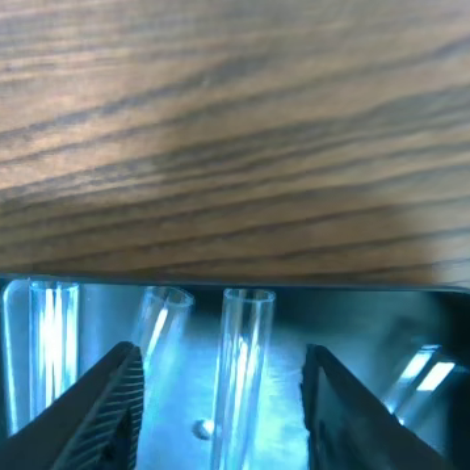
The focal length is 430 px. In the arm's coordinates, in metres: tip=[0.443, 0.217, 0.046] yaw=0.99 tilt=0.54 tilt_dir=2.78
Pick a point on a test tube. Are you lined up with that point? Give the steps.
Test tube: pixel (250, 303)
Where the gripper would land: (254, 310)
Error right in the picture ≈ -0.002 m
Error up in the picture ≈ 0.003 m
Picture right, in the arm's axes = (cos(yaw), sin(yaw)) = (cos(0.99), sin(0.99)) = (0.549, 0.836)
Picture up, in the arm's axes = (-sin(yaw), cos(yaw)) = (-0.836, 0.549)
Move = error right × picture right + error up × picture up = -0.002 × (0.549, 0.836) + 0.003 × (-0.836, 0.549) = (-0.004, 0.000) m
New position = tip + move = (0.443, 0.217) + (-0.004, 0.000) = (0.439, 0.217) m
Length of the move = √((-0.004)² + 0.000²) = 0.004 m
Lined up (within 0.02 m)? 0.004 < 0.02, so yes
